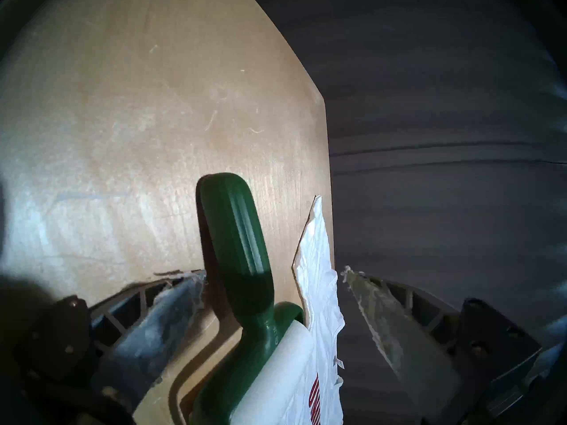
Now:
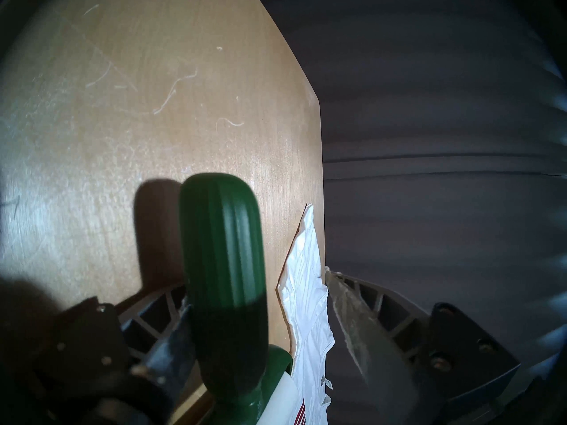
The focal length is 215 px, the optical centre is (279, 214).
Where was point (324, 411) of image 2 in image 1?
[336, 392]
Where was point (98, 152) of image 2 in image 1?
[175, 159]
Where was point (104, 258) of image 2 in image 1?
[181, 230]
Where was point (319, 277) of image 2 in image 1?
[329, 261]
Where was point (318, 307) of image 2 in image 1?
[329, 289]
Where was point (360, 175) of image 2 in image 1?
[367, 168]
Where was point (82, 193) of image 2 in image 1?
[167, 186]
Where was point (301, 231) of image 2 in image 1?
[312, 219]
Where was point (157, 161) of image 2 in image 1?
[209, 164]
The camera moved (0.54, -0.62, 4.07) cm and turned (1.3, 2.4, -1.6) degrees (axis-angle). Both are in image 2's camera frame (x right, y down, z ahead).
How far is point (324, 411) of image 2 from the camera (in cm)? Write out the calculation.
In image 1: (336, 392)
Lens distortion: too large to triangulate
Depth ≈ 47.7 cm
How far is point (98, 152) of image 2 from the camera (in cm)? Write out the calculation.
In image 1: (175, 159)
Lens distortion: too large to triangulate
Depth ≈ 6.7 cm
